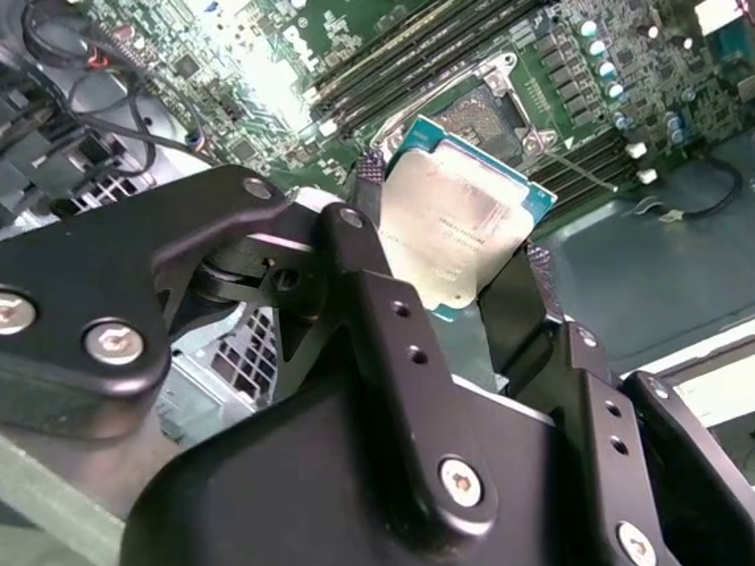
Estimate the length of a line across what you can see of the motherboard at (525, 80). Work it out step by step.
Real span ≈ 33.4 cm
Edges: (169, 80), (741, 80)
Span in pixels = 741 − 169 = 572 px
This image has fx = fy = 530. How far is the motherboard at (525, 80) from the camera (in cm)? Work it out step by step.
Depth = focal length × real span ÷ span in pixels = 530 × 33.4 ÷ 572 = 30.9 cm
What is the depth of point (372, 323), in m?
0.080
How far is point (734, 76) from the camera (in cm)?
29.7
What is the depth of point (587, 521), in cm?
6.9
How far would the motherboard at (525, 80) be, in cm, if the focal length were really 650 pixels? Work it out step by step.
Depth = focal length × real span ÷ span in pixels = 650 × 33.4 ÷ 572 = 38.0 cm
